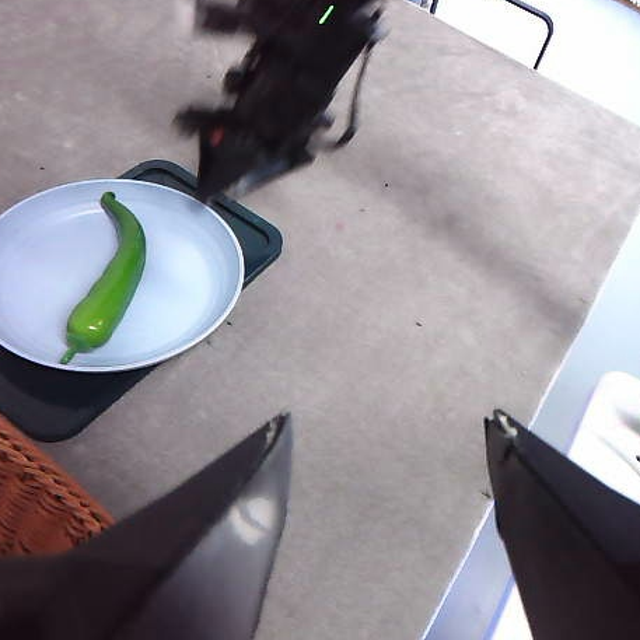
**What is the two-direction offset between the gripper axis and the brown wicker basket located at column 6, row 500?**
22.8 centimetres left, 17.0 centimetres down

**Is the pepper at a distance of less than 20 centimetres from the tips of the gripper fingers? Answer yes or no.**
no

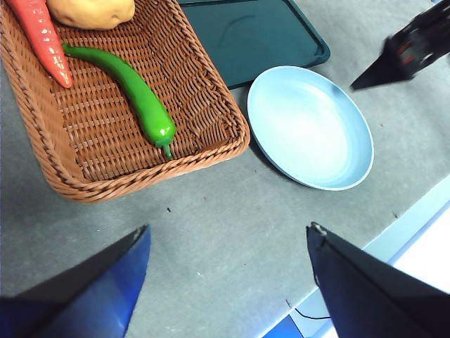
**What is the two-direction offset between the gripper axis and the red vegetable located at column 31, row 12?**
19.7 centimetres left, 10.7 centimetres up

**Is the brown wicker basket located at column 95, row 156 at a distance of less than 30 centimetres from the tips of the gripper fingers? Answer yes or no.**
yes

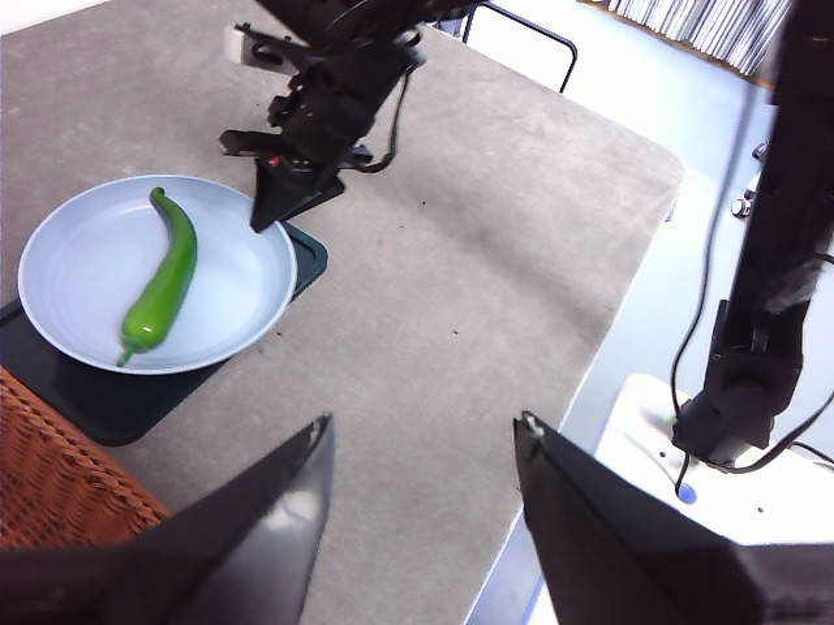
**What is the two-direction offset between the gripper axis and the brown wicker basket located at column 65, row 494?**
23.1 centimetres left, 17.0 centimetres down

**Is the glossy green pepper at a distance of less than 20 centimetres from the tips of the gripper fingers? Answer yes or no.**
no

